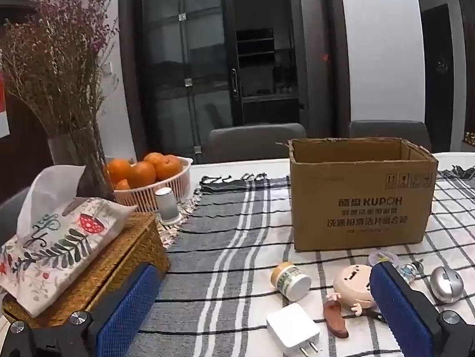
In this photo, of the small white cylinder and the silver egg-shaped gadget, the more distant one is the small white cylinder.
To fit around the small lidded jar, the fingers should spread 3.7 centimetres.
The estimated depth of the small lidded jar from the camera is 30.3 centimetres.
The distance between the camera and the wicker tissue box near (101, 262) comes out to 26.4 centimetres.
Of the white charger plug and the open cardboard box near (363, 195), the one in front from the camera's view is the white charger plug.
